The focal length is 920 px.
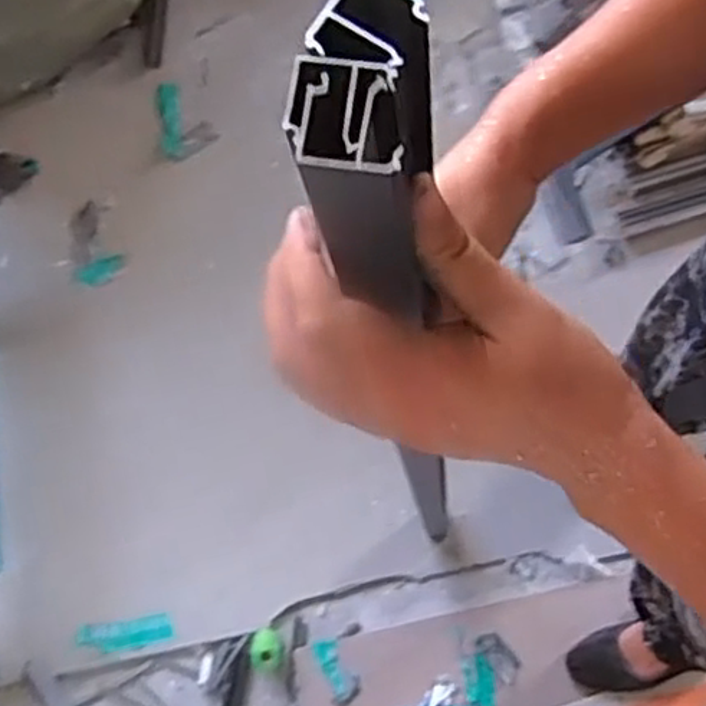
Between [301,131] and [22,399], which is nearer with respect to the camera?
[301,131]

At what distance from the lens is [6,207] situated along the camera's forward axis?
5.267ft

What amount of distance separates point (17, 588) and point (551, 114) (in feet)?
4.025

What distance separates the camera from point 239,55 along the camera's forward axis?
1687 millimetres

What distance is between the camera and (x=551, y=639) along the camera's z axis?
51.78 inches

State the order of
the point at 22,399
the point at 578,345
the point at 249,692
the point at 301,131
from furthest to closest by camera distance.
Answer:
the point at 22,399
the point at 249,692
the point at 578,345
the point at 301,131

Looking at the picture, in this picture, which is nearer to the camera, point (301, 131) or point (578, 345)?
point (301, 131)

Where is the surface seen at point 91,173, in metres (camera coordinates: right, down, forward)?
(-0.437, -0.297, 1.619)

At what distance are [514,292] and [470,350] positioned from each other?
0.026 metres

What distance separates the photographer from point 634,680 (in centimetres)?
128.0

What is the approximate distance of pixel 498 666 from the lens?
131.1cm

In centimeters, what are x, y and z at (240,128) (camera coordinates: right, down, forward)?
(-18.8, -37.8, 163.5)

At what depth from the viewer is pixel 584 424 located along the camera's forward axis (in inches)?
12.30

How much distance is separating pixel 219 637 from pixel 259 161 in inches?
30.97

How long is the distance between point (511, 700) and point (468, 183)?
3.452ft

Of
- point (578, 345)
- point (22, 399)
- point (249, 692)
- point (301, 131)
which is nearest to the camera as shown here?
point (301, 131)

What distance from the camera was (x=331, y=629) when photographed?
4.419 ft

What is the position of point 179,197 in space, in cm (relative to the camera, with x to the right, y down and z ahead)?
(-28.8, -25.5, 159.7)

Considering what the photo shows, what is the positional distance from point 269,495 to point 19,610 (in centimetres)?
41.7

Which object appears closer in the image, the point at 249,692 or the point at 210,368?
the point at 249,692

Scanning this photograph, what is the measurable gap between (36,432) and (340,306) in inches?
51.01

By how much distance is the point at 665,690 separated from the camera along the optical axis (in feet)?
4.185

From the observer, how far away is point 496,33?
1640mm
